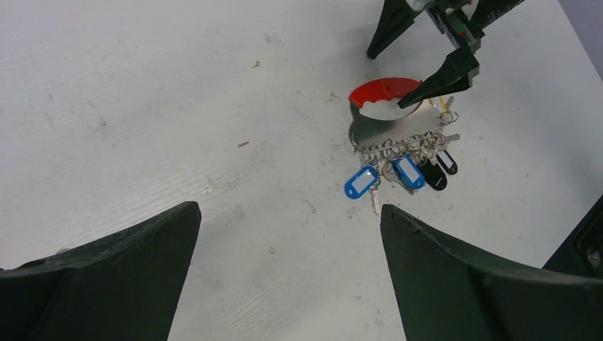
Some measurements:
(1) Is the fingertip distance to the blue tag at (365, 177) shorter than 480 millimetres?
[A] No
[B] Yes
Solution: [B] Yes
